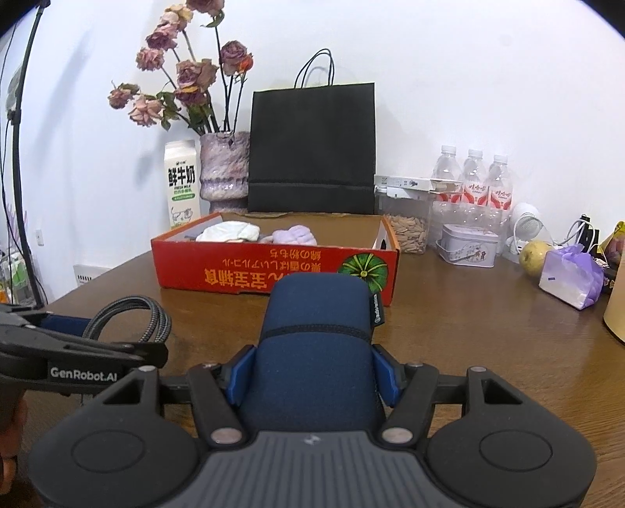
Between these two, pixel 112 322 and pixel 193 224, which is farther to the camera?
pixel 193 224

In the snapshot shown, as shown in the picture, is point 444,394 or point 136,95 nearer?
point 444,394

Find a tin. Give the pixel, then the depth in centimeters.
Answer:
(469, 246), 47.4 centimeters

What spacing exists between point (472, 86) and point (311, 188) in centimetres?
44.6

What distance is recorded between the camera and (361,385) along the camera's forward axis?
0.351 feet

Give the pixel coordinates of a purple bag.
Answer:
(570, 279)

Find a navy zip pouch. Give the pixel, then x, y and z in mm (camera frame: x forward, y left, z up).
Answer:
[316, 344], at (121, -1, -27)

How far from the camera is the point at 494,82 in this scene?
444mm

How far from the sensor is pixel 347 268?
32.7 centimetres

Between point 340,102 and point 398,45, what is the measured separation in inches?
9.65

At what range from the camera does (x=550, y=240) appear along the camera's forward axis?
0.493m

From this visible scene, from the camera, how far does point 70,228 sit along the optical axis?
2.946 ft

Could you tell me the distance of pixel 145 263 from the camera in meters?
0.487

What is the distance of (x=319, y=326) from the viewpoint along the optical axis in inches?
5.12

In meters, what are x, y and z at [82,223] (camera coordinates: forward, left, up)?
(0.870, 0.926, 0.233)

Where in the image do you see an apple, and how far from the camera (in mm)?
(535, 252), 412 mm

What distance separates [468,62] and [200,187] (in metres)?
0.677

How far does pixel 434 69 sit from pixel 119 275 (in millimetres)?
766

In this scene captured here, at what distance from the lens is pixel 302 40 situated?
0.507 meters

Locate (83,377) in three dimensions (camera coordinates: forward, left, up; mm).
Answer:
(112, 123, -51)

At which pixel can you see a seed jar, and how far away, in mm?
[406,231], 531 mm
